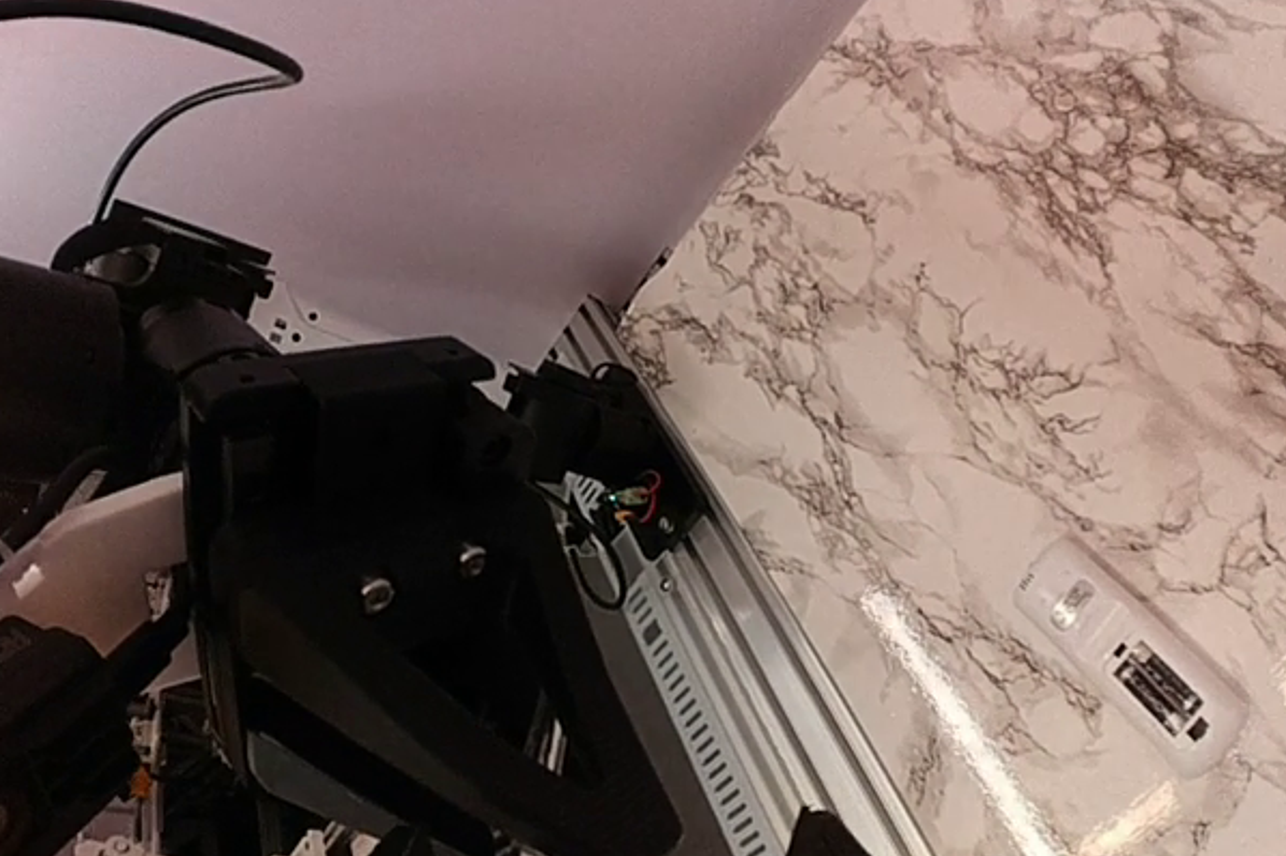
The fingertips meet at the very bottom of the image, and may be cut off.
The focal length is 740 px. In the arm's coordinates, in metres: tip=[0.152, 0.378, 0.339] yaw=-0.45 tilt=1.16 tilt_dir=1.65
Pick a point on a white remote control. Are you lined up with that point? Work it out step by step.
White remote control: pixel (1145, 669)
Going straight down, the gripper lands at: (1107, 773)
Offset right in the image ≈ 0.031 m
Offset up in the image ≈ 0.045 m
Image right, in the arm's axes = (cos(yaw), sin(yaw)) = (cos(-0.45), sin(-0.45)) = (0.900, -0.435)
Image up, in the arm's axes = (-sin(yaw), cos(yaw)) = (0.435, 0.900)
Move = offset right × image right + offset up × image up = 0.031 × (0.900, -0.435) + 0.045 × (0.435, 0.900) = (0.047, 0.027) m
Target = tip + move = (0.152, 0.378) + (0.047, 0.027) = (0.199, 0.405) m
Distance to move = √(0.047² + 0.027²) = 0.054 m
Lined up (within 0.02 m)? 0.054 ≥ 0.02, so no
